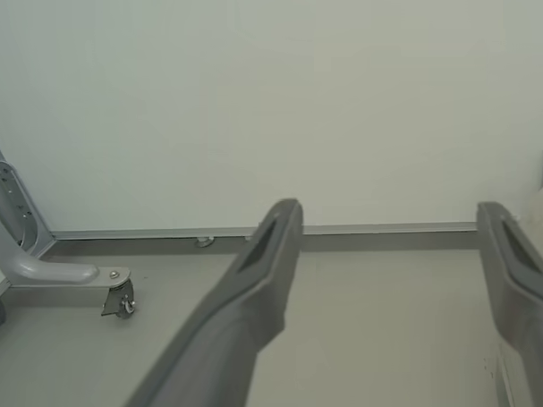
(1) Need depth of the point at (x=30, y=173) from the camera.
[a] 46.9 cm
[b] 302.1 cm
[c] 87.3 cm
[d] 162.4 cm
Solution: c
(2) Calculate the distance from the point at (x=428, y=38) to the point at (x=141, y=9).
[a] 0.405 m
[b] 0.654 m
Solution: a
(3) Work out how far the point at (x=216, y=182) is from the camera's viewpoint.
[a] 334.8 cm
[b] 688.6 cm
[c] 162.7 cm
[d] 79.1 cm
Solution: d
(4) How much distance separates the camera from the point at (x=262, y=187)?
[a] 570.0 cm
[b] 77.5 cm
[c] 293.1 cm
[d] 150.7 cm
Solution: b
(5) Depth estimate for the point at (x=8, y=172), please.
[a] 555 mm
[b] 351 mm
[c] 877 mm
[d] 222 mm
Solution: c
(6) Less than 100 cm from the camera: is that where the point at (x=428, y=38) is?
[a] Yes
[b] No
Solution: a
